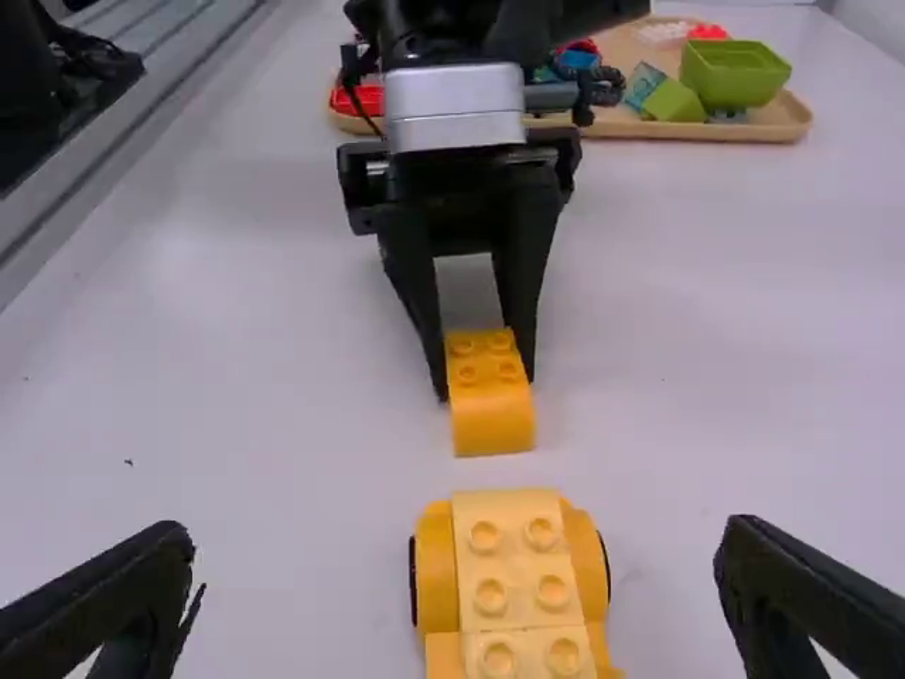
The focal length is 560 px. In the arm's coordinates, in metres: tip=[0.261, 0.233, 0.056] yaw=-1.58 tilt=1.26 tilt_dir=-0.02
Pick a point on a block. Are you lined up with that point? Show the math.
Block: pixel (491, 409)
Where the gripper would land, going straight down: (450, 660)
Gap right in the picture ≈ 0.015 m
Gap up in the picture ≈ 0.095 m
Picture right, in the arm's axes = (cos(yaw), sin(yaw)) = (cos(-1.58), sin(-1.58)) = (-0.009, -1.000)
Picture up, in the arm's axes = (-sin(yaw), cos(yaw)) = (1.000, -0.009)
Move = gap right · picture right + gap up · picture up = 0.015 · (-0.009, -1.000) + 0.095 · (1.000, -0.009) = (0.095, -0.016) m
Goal = tip + move = (0.261, 0.233) + (0.095, -0.016) = (0.356, 0.217) m
Length of the move = √(0.095² + (-0.016)²) = 0.096 m
Lined up (within 0.02 m)? 0.096 ≥ 0.02, so no
